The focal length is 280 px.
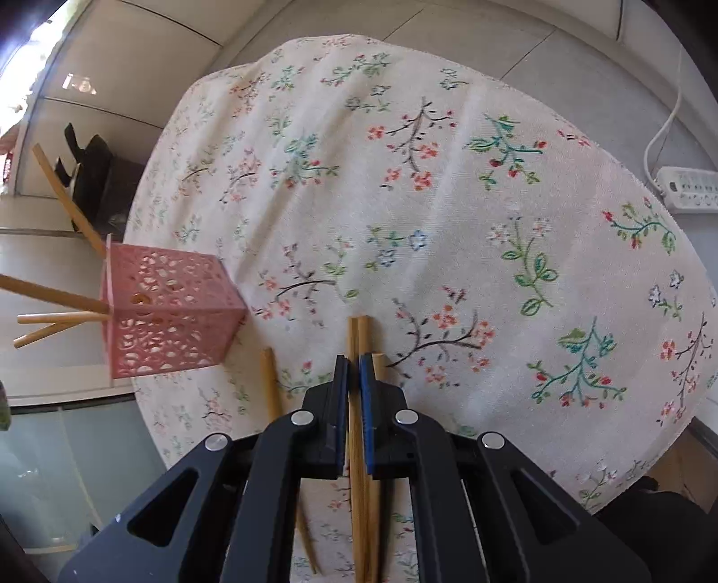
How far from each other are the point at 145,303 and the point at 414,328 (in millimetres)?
150

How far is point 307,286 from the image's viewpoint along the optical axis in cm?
16.4

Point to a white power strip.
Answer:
[688,189]

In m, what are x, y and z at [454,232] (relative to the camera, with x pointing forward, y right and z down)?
(0.122, 0.047, -0.030)

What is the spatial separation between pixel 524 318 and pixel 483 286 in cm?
2.4

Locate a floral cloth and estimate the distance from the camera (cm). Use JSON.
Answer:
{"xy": [449, 202], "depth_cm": 12.2}

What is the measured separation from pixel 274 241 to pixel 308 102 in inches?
4.24

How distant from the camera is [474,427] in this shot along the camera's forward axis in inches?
4.54

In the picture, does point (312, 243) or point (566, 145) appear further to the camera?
point (312, 243)

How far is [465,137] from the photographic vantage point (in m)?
0.116

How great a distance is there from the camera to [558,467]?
9.0cm

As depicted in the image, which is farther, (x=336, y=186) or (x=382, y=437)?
(x=336, y=186)

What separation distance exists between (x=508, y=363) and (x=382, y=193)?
0.348 feet

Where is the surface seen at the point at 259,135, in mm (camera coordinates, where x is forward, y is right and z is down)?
(193, -79, -134)

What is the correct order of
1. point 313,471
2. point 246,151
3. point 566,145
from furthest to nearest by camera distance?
point 246,151 > point 566,145 > point 313,471

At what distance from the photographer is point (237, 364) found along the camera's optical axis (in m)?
0.200

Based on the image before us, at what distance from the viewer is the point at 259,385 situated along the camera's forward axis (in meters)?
0.187

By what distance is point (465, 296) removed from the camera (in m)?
0.121

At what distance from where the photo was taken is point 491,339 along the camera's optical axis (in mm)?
114
